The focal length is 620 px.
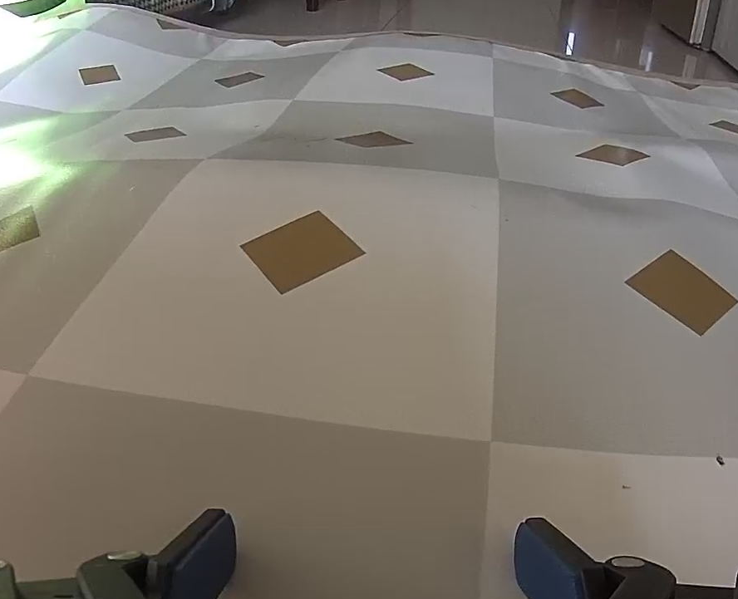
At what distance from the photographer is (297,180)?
0.324 metres

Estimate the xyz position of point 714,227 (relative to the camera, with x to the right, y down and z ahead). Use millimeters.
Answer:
(188, -45, 302)

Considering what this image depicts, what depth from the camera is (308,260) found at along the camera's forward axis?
0.870ft

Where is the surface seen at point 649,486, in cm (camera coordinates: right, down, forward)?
(8.6, 5.5, 17.0)

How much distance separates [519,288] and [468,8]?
248.8 cm

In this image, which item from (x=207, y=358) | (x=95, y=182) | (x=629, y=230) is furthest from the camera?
(x=95, y=182)

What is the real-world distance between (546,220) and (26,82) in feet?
1.927

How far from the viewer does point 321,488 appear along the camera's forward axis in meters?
0.173

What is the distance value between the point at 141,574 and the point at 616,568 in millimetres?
78

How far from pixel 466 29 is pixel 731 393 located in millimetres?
2140

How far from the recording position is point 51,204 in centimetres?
31.9

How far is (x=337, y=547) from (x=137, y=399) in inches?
3.53

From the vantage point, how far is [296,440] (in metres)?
0.188

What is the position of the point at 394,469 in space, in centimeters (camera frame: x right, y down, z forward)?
(0.8, 5.0, 17.9)

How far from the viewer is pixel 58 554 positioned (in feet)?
0.491

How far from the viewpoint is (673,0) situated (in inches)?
97.70

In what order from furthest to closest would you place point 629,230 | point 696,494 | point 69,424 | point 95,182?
point 95,182 > point 629,230 > point 69,424 > point 696,494

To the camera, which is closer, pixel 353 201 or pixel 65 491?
pixel 65 491

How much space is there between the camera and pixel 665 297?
0.801ft

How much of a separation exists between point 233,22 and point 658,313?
196.7 centimetres

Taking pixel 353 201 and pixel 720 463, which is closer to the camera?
pixel 720 463

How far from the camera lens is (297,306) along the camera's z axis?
0.791 feet
